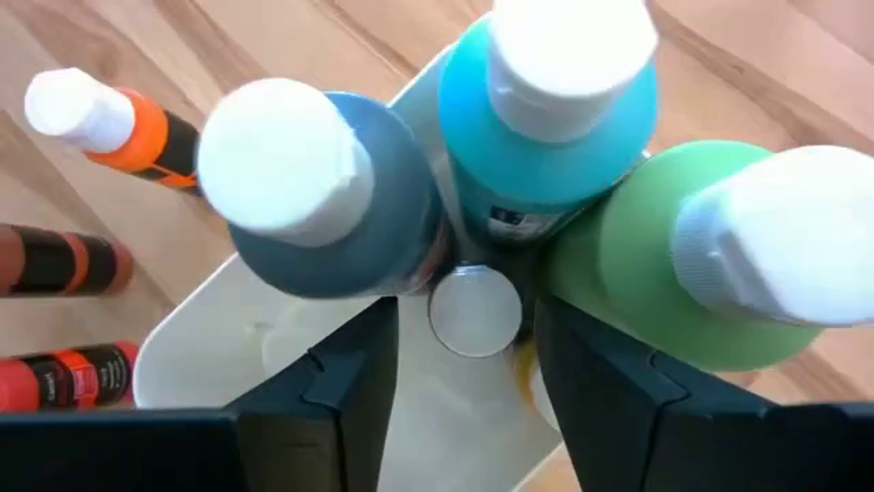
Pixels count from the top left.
**Rotate this image 180 degrees: would the blue bottle at pixel (551, 86) then appear lower than the small round white cap at pixel (772, 243)?**
yes

**If you stood facing the lens, would the blue bottle at pixel (551, 86) be on your right compared to the small round white cap at pixel (772, 243)?**
yes

**To stop the blue bottle at pixel (551, 86) from being pushed sideways into the small round white cap at pixel (772, 243), which side of the blue bottle at pixel (551, 86) should a stopper go on, left or right, as the camera sees it?**
right

